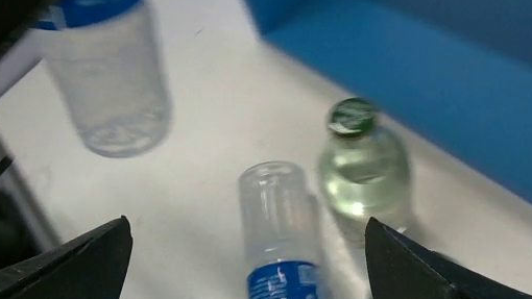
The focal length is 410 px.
Input: Would you say the green cap is wider than 6cm? Answer in JSON.
Output: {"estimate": false}
